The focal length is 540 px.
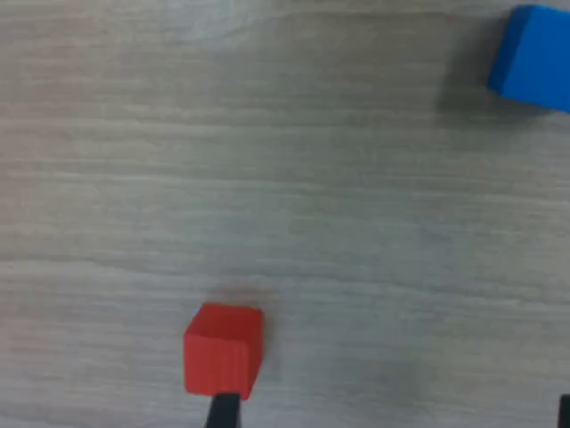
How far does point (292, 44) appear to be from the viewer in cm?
18.6

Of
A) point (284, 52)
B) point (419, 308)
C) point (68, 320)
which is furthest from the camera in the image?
point (68, 320)

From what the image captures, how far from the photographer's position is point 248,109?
0.642ft

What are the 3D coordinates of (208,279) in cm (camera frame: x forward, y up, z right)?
(22.1, -2.6, -3.1)

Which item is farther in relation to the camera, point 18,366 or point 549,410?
point 18,366

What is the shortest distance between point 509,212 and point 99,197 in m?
0.15

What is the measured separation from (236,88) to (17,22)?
0.08 metres

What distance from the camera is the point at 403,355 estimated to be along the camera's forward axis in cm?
21.6

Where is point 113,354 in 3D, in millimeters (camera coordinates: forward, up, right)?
(240, -61, -75)

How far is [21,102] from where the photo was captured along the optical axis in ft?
0.69

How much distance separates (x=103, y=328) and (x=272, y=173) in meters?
0.10

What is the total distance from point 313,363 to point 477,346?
0.211ft

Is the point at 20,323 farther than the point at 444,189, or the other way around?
the point at 20,323

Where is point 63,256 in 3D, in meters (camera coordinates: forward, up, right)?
(0.229, -0.017, -0.092)

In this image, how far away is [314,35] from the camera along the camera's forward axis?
0.603 ft

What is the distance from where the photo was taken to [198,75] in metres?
0.20

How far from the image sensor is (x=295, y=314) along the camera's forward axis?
21.9 centimetres

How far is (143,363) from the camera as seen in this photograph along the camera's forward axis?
0.24m

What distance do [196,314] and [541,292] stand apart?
0.423 feet

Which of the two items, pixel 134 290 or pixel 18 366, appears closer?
pixel 134 290

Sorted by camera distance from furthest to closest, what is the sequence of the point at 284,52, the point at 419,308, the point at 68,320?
the point at 68,320, the point at 419,308, the point at 284,52

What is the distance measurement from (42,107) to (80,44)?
3.0 centimetres

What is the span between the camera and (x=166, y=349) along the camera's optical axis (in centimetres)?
23.5
